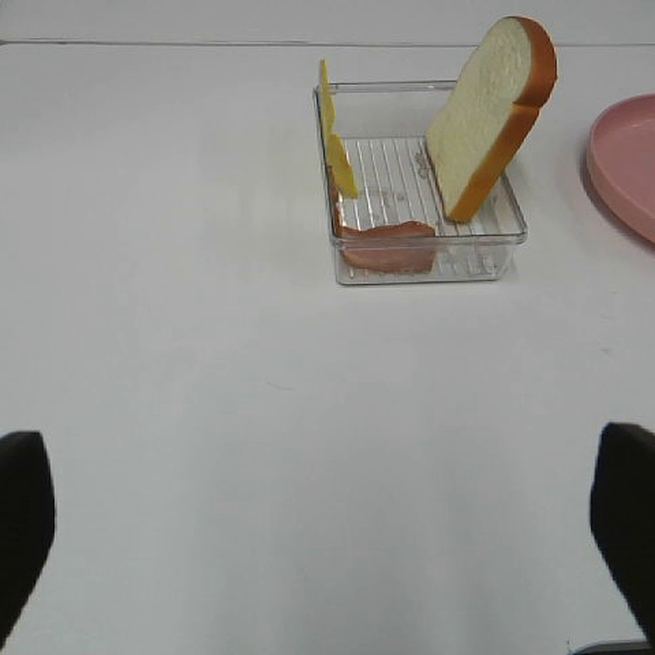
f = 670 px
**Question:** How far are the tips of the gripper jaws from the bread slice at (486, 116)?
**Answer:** Looks like 0.414 m.

